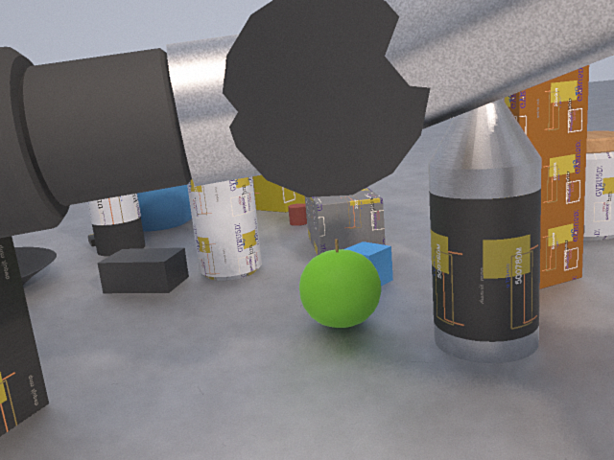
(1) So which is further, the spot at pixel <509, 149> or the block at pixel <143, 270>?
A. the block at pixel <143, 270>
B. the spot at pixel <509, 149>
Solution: A
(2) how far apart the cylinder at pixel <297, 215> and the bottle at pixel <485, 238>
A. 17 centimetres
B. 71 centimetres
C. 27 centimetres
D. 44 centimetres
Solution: D
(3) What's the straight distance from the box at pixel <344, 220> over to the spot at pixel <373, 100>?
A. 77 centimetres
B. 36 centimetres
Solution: B
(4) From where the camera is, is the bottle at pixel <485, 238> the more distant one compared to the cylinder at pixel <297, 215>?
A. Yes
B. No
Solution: B
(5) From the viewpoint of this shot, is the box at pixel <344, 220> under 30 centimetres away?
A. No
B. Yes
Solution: A
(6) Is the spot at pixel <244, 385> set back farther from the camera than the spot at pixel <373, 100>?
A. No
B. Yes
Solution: B
